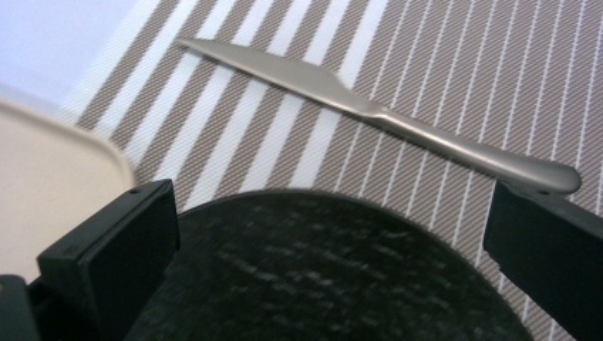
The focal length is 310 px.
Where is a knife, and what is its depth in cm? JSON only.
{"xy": [370, 107], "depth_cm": 17.0}
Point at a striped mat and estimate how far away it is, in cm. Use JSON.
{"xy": [498, 85], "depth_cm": 17.8}
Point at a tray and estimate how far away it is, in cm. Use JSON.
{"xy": [49, 185], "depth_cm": 16.0}
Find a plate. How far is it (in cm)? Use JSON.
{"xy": [320, 270], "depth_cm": 13.3}
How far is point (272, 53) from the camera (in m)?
0.18
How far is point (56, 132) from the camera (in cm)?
16.6
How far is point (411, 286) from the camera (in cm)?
12.8
